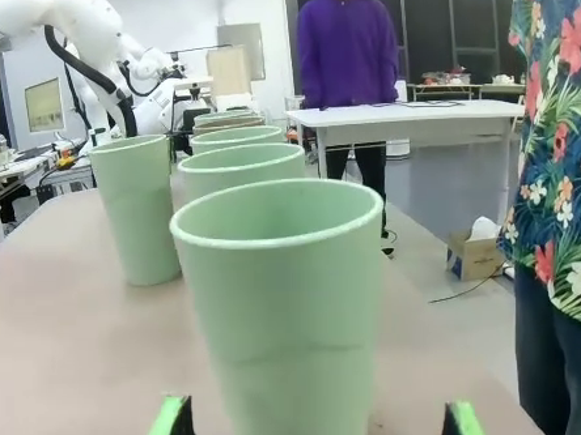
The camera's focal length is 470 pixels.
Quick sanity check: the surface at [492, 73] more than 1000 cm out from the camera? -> no
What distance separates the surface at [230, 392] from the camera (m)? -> Roughly 0.198 m.
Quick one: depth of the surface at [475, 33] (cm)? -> 637.7 cm from the camera.
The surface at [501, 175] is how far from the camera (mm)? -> 2430 mm, roughly.
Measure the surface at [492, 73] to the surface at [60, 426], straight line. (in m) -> It comes to 7.635 m.
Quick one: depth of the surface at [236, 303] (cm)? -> It's 16.9 cm away.
